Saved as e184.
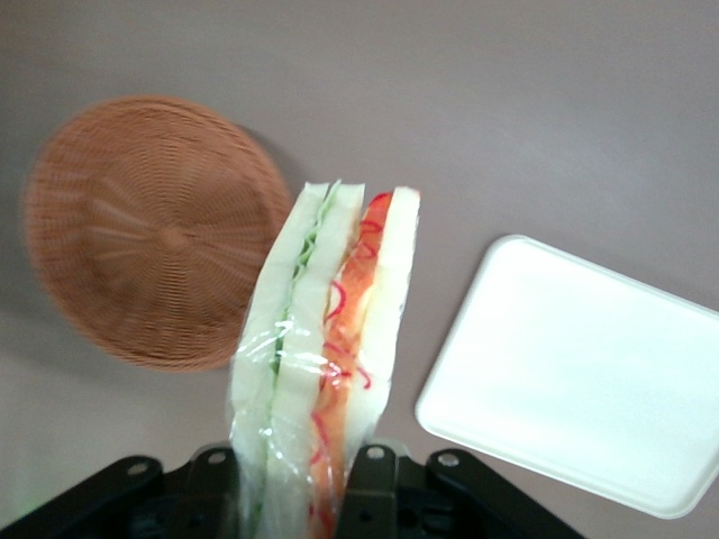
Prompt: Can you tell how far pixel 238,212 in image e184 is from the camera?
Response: Around 0.487 m.

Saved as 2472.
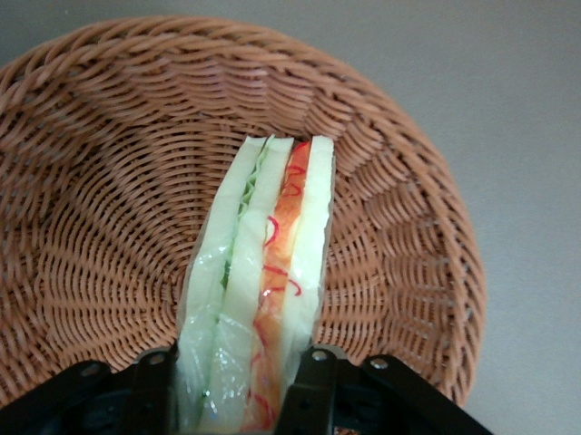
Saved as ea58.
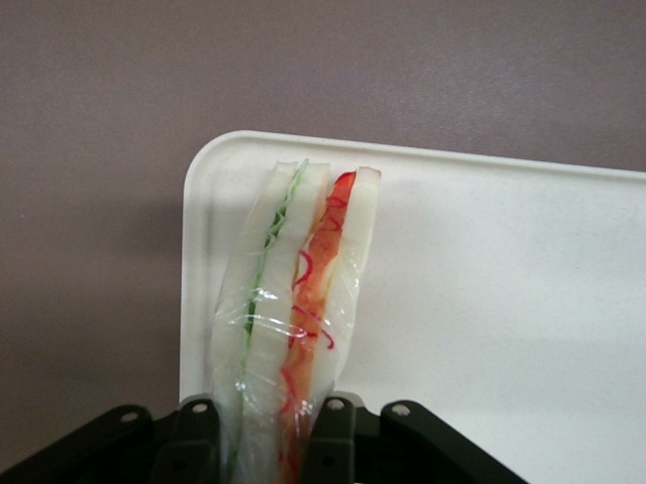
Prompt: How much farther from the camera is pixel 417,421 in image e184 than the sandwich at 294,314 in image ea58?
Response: 0.418 m.

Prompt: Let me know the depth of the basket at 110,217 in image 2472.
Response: Around 0.208 m.

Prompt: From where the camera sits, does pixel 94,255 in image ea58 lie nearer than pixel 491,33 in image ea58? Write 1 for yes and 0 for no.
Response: 0

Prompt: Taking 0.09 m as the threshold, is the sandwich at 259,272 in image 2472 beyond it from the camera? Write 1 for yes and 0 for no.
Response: 1

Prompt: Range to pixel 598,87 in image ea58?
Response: Around 0.197 m.

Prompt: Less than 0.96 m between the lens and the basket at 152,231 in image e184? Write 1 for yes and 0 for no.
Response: 1

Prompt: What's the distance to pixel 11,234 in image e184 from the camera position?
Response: Around 0.519 m.

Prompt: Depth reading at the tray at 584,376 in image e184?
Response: Around 0.522 m.

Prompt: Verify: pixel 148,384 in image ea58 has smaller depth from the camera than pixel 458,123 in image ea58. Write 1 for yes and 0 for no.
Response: 0

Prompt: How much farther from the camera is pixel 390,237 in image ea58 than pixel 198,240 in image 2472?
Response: 0.065 m.

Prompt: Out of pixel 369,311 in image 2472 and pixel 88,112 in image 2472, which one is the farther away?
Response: Pixel 369,311 in image 2472.

